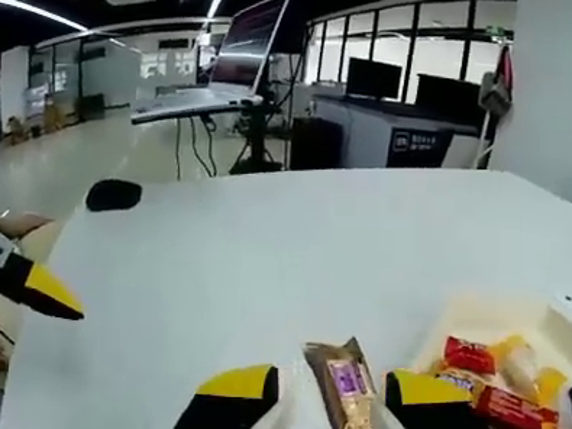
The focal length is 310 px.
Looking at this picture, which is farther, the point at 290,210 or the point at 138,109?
the point at 138,109

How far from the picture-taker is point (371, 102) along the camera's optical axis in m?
2.42

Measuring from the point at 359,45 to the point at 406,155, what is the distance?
328.6 centimetres

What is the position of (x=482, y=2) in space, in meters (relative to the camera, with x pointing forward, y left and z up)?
(2.195, -2.015, 2.394)

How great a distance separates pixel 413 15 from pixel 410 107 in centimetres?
205.2

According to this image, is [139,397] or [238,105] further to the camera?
[238,105]

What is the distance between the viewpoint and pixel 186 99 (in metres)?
0.63

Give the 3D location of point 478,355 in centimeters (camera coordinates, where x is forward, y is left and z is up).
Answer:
(17.6, -14.1, -10.6)

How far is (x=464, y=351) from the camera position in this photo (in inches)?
7.15

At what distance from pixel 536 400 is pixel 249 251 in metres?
0.31

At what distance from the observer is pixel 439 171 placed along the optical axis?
0.69m

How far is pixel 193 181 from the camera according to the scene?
1.707ft

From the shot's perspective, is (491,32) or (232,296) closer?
(232,296)

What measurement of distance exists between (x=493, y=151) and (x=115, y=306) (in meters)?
2.66

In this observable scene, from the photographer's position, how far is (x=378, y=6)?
368.4 cm

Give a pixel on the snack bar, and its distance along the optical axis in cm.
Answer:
(348, 394), 16.1 cm

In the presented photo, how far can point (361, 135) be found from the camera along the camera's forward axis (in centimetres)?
218.1

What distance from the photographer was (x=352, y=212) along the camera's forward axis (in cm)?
43.8
